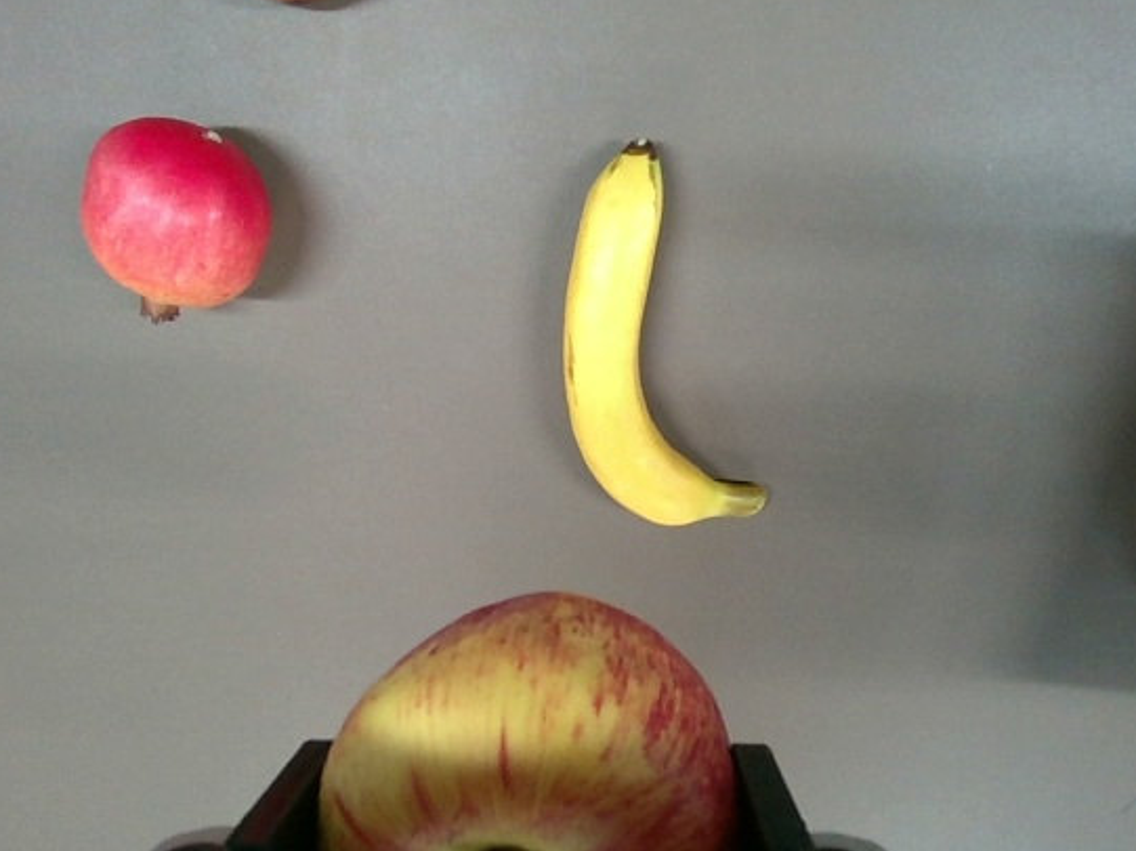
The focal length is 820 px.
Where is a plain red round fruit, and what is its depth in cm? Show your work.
Position in the image: (175, 206)
Edges: (87, 237), (265, 187)
Apparent size = sqrt((265 - 87)^2 + (237 - 187)^2) = 185 px
Actual size: about 7.5 cm
Depth = focal length * actual size / apparent size = 820 * 7.5 / 185 = 33.2 cm
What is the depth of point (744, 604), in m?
0.47
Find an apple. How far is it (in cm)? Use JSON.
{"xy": [530, 801], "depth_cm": 11.6}
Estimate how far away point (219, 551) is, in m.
0.47
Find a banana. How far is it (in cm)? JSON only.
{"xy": [633, 461], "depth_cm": 40.1}
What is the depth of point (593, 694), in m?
0.12
